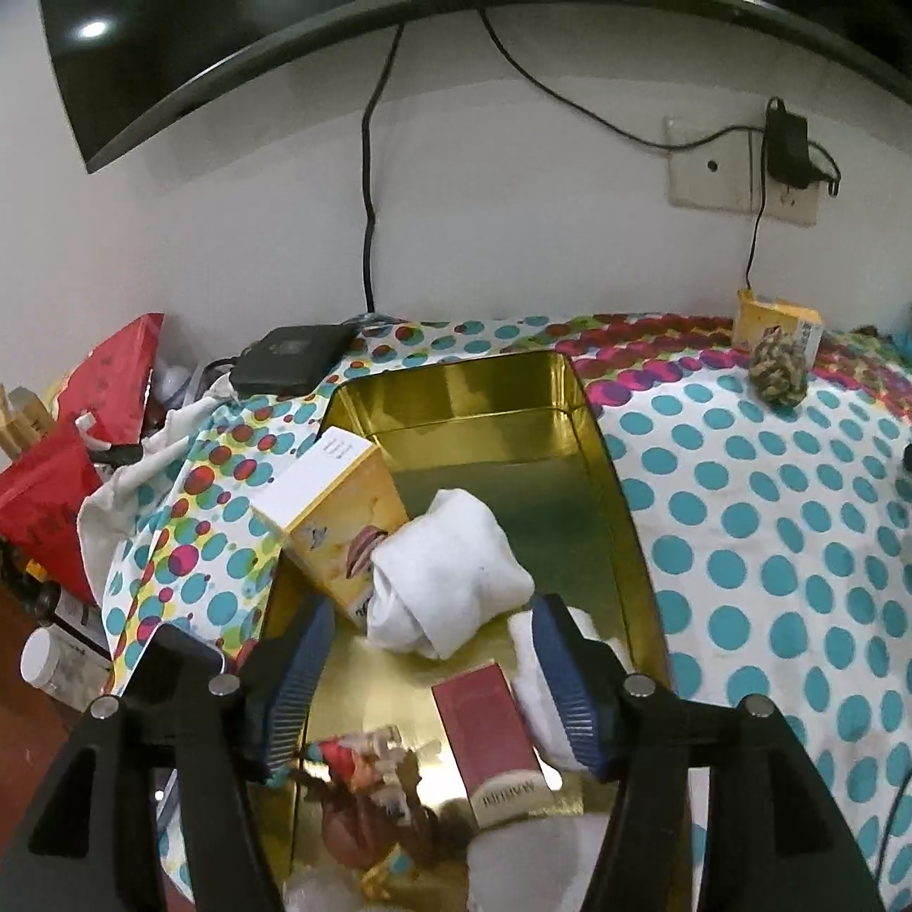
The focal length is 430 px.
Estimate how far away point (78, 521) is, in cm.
29.8
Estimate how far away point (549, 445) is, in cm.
27.3
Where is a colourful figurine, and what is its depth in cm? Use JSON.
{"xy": [367, 779], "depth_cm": 12.2}
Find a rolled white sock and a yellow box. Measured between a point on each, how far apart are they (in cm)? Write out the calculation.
Rolled white sock: pixel (453, 574), depth ≈ 16.3 cm
Yellow box: pixel (343, 519), depth ≈ 16.6 cm
Gap in the image plane ≈ 4.8 cm
Depth gap = 16.6 - 16.3 = 0.3 cm
Total distance = sqrt(gap in the image plane^2 + depth gap^2) = sqrt(4.8^2 + 0.3^2) = 4.8 cm
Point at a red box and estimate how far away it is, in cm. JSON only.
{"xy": [491, 736], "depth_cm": 13.9}
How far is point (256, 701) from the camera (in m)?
0.07
